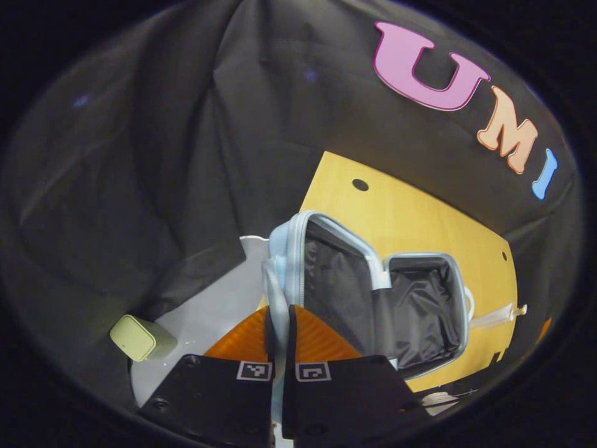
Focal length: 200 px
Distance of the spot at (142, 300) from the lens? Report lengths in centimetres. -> I'd say 54.9 centimetres.
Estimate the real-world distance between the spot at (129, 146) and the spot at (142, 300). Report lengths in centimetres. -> Around 64.6 centimetres, point to point.
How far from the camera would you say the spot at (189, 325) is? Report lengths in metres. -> Looks like 0.768 metres.
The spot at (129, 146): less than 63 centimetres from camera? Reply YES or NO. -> YES
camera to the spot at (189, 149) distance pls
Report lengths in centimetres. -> That's 48.5 centimetres.
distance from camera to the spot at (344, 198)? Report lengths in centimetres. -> About 53.1 centimetres from the camera.
